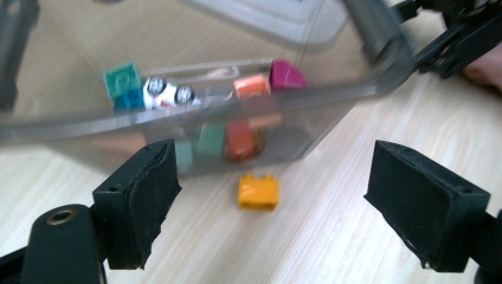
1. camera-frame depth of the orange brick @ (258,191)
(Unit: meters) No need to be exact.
It's about 0.20 m away.
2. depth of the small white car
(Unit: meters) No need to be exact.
It's about 0.22 m away.
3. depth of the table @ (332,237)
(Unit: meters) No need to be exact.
It's about 0.22 m away.
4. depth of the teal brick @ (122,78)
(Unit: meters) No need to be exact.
It's about 0.25 m away.
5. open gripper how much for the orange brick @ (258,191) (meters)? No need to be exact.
Best guess: 0.03 m.
